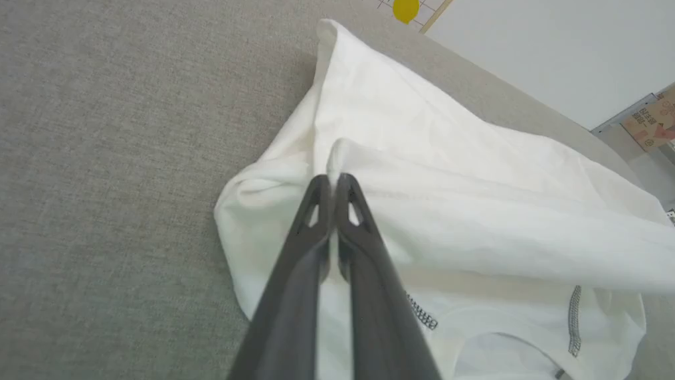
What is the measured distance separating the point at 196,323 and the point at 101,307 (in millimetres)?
40

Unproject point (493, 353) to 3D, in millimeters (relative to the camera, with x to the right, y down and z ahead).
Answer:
(99, 104, 218)

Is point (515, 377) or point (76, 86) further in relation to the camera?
point (515, 377)

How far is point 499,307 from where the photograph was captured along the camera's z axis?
0.745 feet

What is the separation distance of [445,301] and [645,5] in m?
1.456

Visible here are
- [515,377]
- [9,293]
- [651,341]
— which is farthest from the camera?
[651,341]

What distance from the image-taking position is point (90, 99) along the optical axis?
6.39 inches

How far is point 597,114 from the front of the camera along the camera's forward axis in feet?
4.885

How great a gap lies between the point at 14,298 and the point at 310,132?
0.154 m

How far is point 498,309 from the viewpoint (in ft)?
0.743

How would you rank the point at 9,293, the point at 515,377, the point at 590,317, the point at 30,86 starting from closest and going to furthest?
the point at 9,293
the point at 30,86
the point at 515,377
the point at 590,317

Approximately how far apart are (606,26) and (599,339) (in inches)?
51.95

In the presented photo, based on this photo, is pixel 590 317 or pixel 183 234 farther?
pixel 590 317

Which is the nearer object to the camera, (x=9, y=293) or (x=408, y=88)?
(x=9, y=293)

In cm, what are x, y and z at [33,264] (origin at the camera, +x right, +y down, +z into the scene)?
(-12.5, 3.1, 12.8)

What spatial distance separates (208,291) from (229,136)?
0.087 metres

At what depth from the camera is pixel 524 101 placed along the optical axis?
45.5cm

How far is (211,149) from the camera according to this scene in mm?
183

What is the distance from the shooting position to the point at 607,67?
4.137 feet

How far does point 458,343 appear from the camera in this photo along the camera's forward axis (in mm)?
203

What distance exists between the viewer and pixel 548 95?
1368 millimetres

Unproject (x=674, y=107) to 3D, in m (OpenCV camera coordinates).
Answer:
(2.117, -0.513, 1.993)

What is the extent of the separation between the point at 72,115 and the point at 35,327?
99mm
